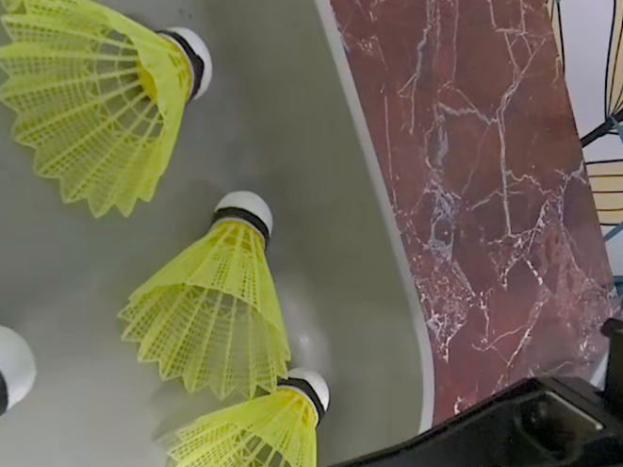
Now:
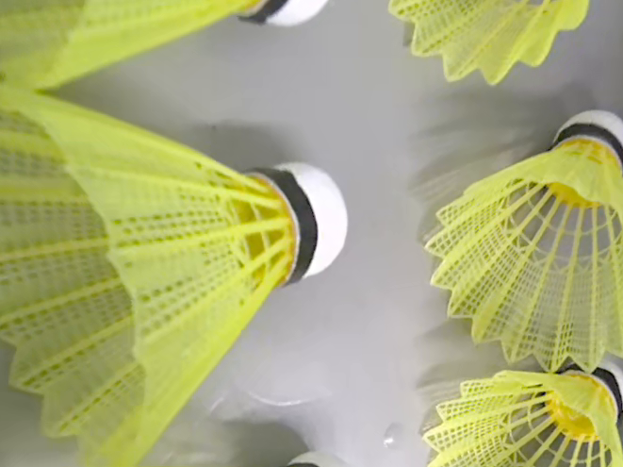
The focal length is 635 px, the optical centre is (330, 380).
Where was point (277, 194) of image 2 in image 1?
out of view
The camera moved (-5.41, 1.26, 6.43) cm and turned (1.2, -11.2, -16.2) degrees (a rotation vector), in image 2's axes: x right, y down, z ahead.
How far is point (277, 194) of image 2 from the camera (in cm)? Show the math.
In image 1: out of view, so can't triangulate
Depth ~ 13.9 cm
